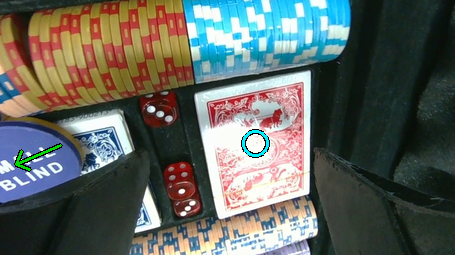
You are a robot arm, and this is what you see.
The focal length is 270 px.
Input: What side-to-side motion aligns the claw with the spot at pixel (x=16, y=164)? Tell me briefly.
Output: Close to 96 millimeters to the left.
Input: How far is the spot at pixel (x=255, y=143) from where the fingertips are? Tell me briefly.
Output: roughly 22 millimeters
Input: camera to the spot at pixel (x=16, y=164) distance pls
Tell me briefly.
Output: Roughly 121 millimeters.
